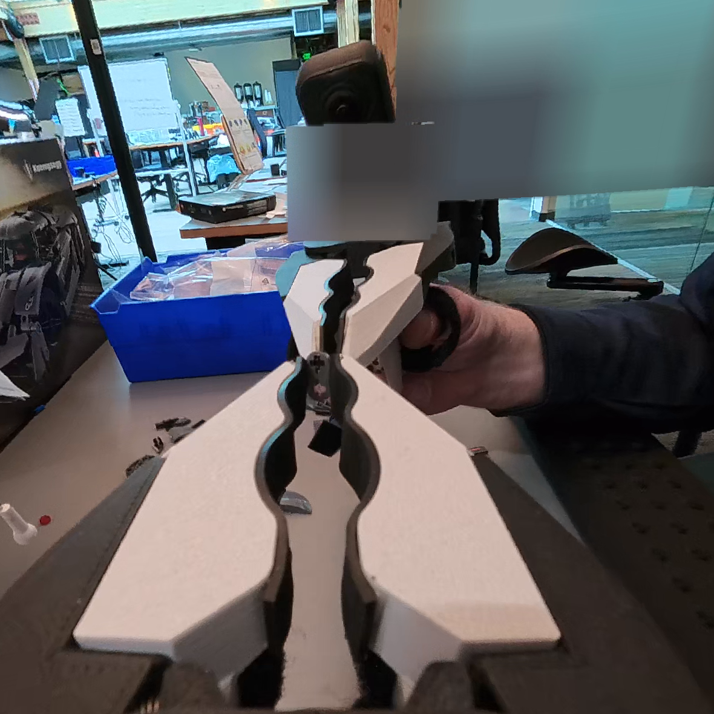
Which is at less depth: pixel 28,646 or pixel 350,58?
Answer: pixel 28,646
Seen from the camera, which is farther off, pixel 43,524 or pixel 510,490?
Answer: pixel 43,524
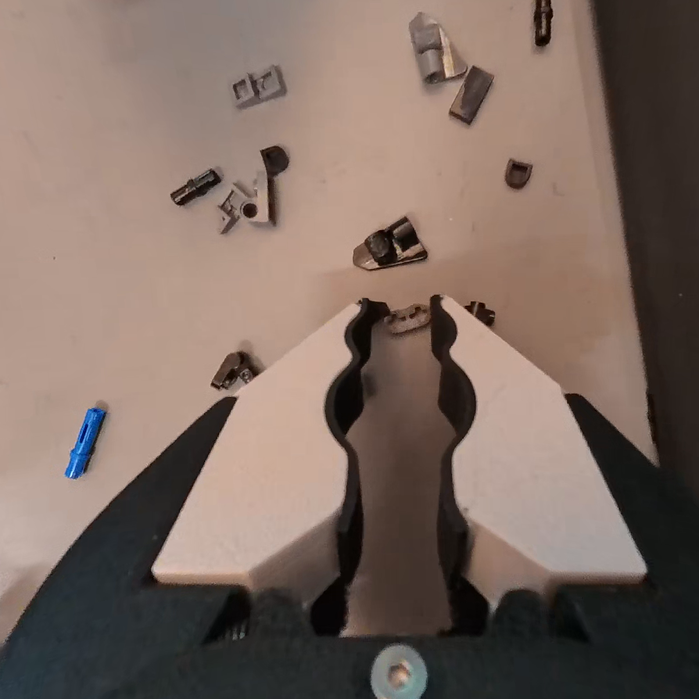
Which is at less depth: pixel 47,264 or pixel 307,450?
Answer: pixel 307,450
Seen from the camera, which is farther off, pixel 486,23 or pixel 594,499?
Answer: pixel 486,23
